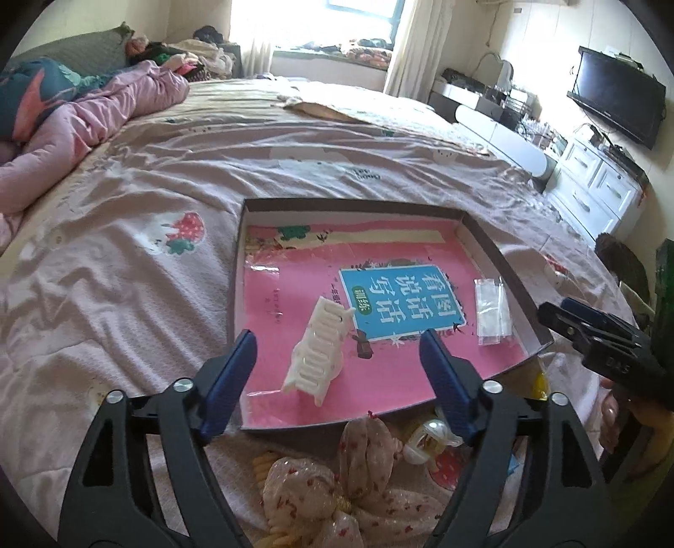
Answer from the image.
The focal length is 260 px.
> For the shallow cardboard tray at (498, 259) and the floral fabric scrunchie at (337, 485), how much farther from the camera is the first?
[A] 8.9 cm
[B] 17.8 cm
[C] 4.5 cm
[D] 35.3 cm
[B] 17.8 cm
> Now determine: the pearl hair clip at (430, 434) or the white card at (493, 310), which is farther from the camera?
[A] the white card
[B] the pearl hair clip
[A] the white card
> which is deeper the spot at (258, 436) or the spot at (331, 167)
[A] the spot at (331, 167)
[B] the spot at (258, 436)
[A] the spot at (331, 167)
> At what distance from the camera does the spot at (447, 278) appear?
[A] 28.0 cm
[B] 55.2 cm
[A] 28.0 cm
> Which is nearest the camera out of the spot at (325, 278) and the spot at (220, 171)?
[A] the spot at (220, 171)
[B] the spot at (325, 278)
[B] the spot at (325, 278)
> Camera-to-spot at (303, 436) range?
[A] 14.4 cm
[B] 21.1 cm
[A] 14.4 cm
